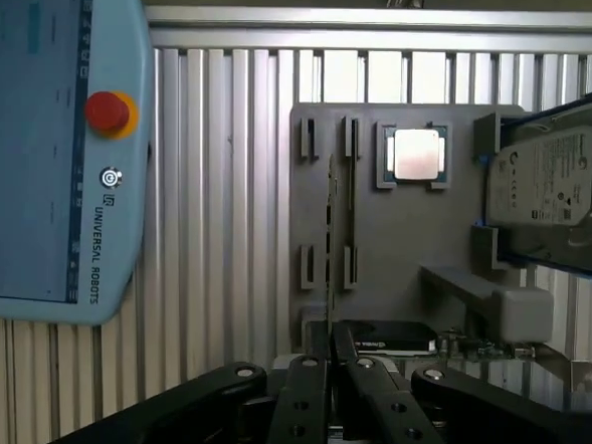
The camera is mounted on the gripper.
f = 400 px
**Question:** What is the depth value of the gray tray at (x=396, y=248)?
A) 35.3 centimeters
B) 22.6 centimeters
**Answer:** A

**Question:** Need the farther of the spot at pixel (x=31, y=62) and the hard drive at (x=546, y=177) from the camera.
A) the spot at pixel (x=31, y=62)
B) the hard drive at (x=546, y=177)
**Answer:** A

**Question:** For this image, is the spot at pixel (x=142, y=134) less than 67 centimeters away from the camera?
A) No
B) Yes
**Answer:** B

**Question:** Depth to the spot at pixel (x=274, y=246), please.
A) 35.8 centimeters
B) 16.3 centimeters
**Answer:** A

